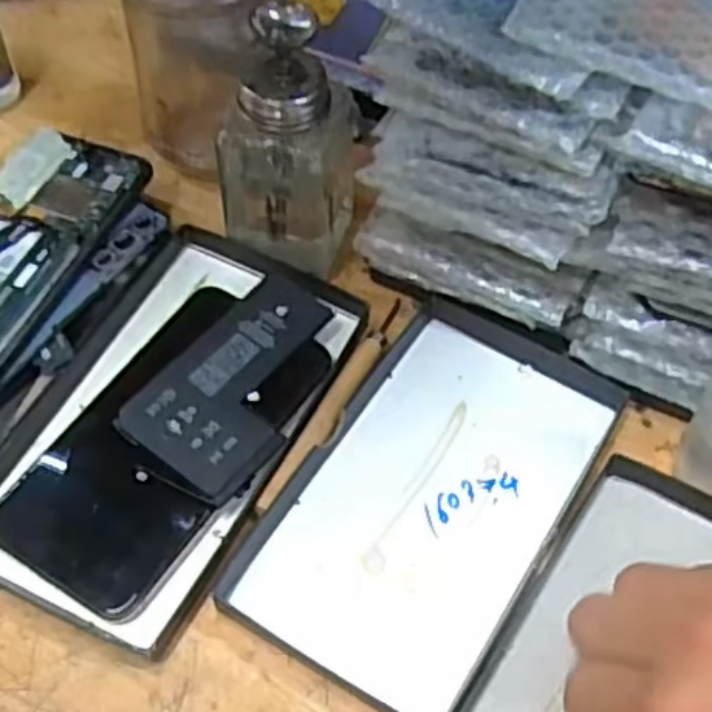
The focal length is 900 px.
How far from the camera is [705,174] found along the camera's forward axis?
319 millimetres

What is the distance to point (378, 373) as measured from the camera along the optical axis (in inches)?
16.21

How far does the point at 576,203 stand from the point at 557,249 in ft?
0.08

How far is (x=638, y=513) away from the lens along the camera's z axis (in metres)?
0.38

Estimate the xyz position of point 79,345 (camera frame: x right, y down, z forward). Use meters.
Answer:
(-0.124, -0.004, 0.407)

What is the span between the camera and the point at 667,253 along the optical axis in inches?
14.02

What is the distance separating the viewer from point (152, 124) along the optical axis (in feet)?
1.57

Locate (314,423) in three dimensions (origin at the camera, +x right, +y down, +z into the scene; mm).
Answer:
(-18, 30, 391)

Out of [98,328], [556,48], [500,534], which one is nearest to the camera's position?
[556,48]

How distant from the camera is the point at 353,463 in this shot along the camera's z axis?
0.39 meters

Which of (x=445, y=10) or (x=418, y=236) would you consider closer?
(x=445, y=10)

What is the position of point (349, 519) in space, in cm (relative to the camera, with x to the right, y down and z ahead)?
(-0.3, 6.9, 37.4)

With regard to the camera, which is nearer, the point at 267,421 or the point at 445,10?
the point at 445,10

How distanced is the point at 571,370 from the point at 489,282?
0.191ft

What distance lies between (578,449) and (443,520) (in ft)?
0.23

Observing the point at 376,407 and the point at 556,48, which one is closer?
the point at 556,48

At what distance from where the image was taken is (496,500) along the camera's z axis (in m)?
0.38

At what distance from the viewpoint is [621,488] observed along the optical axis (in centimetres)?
38.5

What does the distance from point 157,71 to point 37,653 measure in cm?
27.1

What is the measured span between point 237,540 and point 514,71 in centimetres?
20.7

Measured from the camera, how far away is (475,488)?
38.5 centimetres

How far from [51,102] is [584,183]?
0.31 metres

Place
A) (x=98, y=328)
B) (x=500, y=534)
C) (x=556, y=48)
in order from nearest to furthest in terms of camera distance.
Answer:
1. (x=556, y=48)
2. (x=500, y=534)
3. (x=98, y=328)
